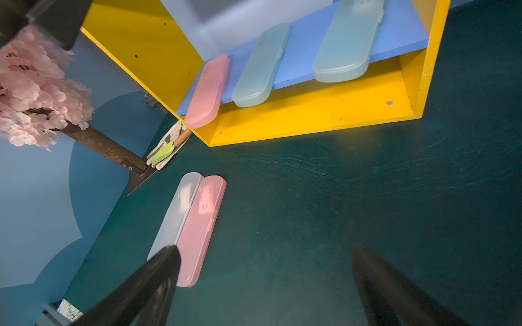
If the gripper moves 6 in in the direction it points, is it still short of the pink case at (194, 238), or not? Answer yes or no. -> yes
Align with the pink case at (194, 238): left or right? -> left
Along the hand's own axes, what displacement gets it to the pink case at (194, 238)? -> left 5.9 in, then down 9.6 in, then forward 8.5 in
